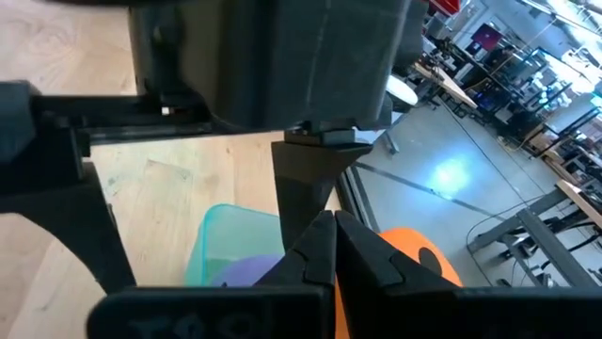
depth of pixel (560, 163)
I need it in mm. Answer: 4448mm.
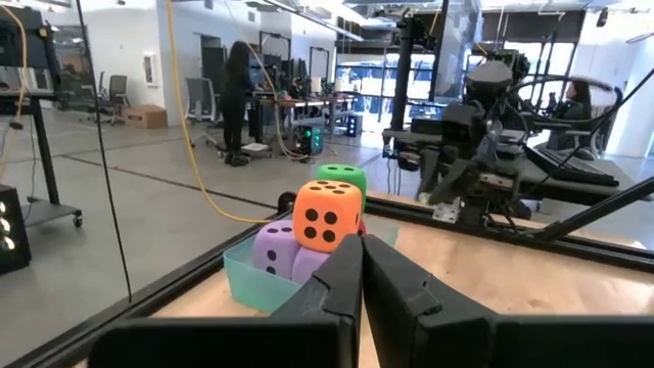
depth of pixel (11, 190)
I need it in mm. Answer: 1850mm.
